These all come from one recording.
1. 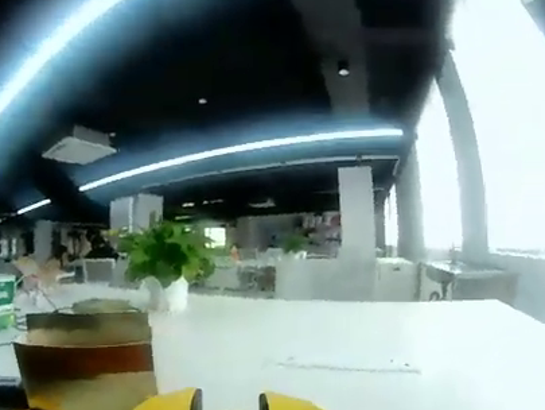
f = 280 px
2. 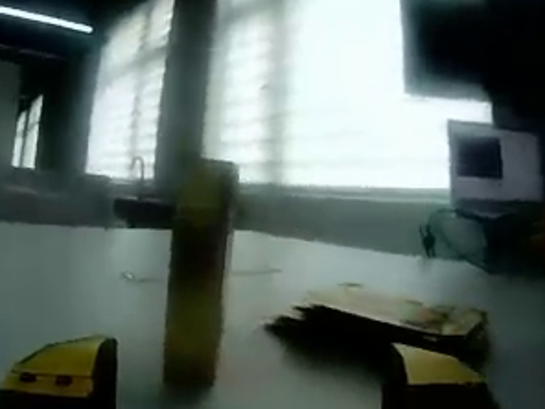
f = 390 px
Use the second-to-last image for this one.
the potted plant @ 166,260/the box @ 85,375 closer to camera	box
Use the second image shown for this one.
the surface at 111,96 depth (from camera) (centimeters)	367
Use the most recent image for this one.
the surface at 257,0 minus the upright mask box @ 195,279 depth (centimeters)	198
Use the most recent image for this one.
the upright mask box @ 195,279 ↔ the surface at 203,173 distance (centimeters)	7
